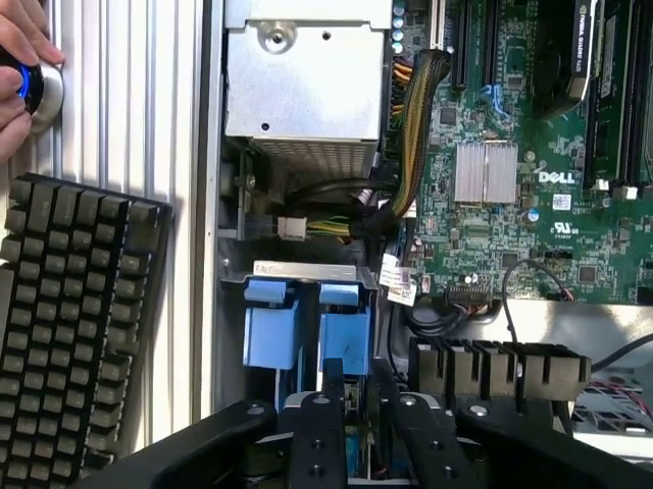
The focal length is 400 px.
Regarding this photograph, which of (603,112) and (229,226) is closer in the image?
(229,226)

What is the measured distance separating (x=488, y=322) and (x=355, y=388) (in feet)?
0.59

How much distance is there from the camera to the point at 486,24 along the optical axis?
295 millimetres

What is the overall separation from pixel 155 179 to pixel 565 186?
32.8 cm

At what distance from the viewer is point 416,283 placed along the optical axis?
1.008 feet

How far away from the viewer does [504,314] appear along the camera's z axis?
0.32 metres

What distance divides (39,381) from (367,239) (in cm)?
28.5

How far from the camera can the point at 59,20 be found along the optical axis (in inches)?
13.34

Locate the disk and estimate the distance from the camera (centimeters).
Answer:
[345,338], 17.5 centimeters

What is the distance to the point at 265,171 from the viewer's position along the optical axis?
8.01 inches

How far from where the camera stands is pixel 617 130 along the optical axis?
0.27 metres

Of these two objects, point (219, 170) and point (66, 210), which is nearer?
point (219, 170)

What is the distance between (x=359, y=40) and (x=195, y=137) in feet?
0.72

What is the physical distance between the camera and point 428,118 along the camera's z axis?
224 mm

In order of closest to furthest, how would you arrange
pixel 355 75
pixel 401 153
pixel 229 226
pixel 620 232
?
pixel 355 75 → pixel 229 226 → pixel 401 153 → pixel 620 232

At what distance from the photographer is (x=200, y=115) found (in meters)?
0.34

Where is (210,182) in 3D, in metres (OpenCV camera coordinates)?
(-0.046, -0.027, 0.161)

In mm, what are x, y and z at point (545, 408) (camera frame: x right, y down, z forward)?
(128, 93, 232)
